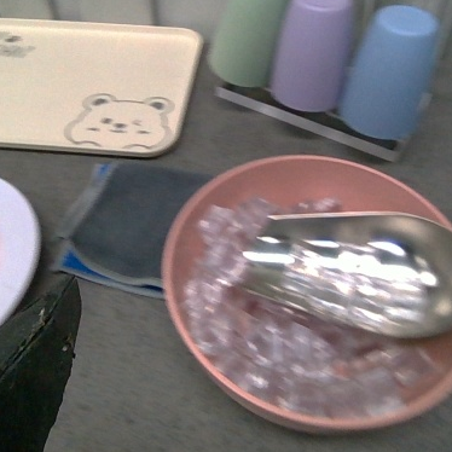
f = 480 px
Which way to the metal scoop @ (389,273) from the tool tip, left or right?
Right, judging by the image.
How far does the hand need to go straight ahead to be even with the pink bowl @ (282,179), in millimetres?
Around 256 mm forward.
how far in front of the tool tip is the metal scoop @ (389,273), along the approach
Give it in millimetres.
Still 162 mm.
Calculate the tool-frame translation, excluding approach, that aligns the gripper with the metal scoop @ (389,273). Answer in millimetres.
Shift 96 mm right and 138 mm down.
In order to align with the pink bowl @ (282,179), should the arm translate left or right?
From what I can see, right.
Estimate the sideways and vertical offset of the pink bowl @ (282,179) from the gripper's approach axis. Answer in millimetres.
It's 34 mm right and 122 mm down in the gripper's frame.
